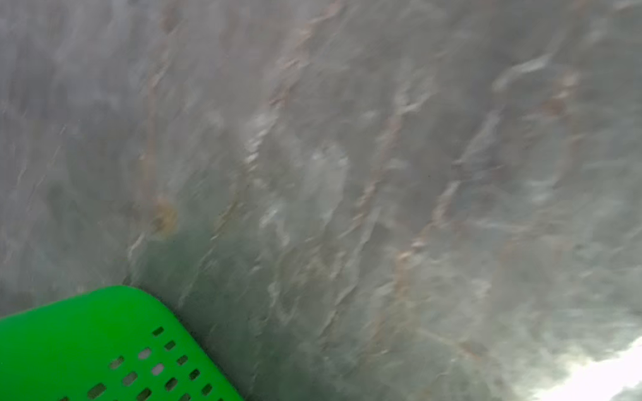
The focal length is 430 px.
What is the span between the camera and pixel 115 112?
0.17m

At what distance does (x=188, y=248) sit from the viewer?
0.553 feet

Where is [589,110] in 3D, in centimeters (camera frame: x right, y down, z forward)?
(6.3, -1.9, 11.2)

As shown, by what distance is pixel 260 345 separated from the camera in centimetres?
16.8

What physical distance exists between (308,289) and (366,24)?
82 millimetres

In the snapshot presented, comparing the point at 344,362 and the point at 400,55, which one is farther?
the point at 344,362

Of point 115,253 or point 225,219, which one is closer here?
point 225,219

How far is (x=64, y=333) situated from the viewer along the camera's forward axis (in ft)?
0.42

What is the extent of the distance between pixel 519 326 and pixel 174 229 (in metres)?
0.13

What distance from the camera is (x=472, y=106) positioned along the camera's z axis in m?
0.12

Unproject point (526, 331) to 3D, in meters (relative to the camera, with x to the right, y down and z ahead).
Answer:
(0.058, 0.036, 0.130)

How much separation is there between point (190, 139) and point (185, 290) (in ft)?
0.20

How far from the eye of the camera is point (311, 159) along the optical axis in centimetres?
14.0

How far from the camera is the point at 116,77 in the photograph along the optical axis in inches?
6.29

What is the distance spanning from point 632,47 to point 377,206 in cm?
6.8

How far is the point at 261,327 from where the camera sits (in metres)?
0.17

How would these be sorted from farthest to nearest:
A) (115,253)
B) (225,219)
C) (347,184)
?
(115,253) → (225,219) → (347,184)

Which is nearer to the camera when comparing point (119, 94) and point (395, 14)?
point (395, 14)

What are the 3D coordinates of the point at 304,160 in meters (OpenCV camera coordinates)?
(-0.006, -0.012, 0.141)

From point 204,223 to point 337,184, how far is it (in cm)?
5.7

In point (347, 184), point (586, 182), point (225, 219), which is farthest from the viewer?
point (225, 219)

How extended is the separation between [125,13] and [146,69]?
19mm

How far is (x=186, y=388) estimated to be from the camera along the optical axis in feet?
0.49
